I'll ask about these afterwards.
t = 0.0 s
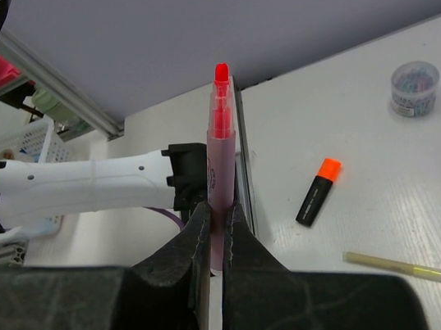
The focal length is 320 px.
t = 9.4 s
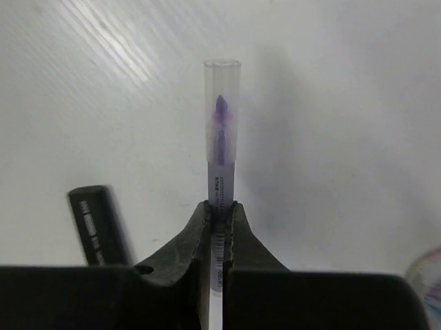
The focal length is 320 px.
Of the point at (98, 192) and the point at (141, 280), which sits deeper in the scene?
The point at (98, 192).

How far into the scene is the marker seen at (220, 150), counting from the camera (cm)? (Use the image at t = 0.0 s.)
12.1 cm.

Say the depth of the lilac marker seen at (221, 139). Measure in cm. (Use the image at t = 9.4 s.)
12.0 cm.

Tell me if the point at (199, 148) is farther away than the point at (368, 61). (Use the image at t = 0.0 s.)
No.

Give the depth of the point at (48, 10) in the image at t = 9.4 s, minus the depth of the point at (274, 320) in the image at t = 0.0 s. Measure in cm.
13.9 cm.

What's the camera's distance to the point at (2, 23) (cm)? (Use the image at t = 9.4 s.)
17.2 cm.

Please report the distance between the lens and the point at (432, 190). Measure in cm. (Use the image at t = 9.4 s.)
19.7 cm.

